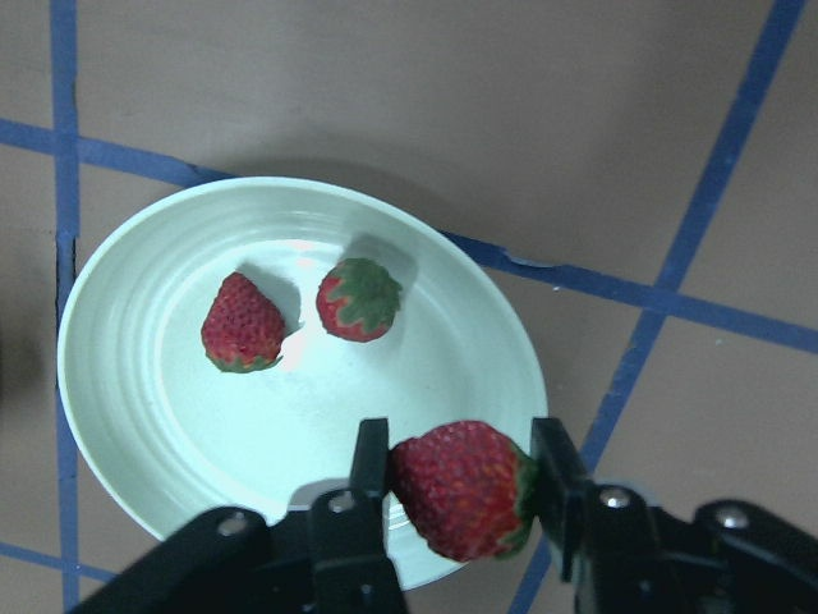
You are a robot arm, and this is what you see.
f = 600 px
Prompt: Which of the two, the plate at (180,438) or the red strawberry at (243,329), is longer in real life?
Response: the plate

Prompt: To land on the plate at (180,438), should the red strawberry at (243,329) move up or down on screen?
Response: down

